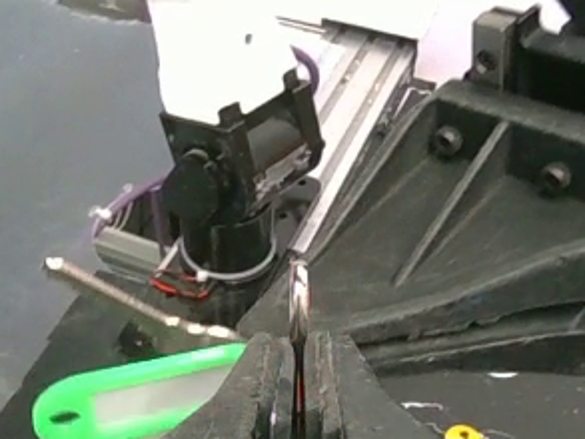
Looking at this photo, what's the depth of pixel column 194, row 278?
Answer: About 52.4 cm
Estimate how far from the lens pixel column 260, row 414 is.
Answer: About 10.2 cm
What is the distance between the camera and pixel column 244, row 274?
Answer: About 51.5 cm
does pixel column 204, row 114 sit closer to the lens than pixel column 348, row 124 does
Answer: Yes
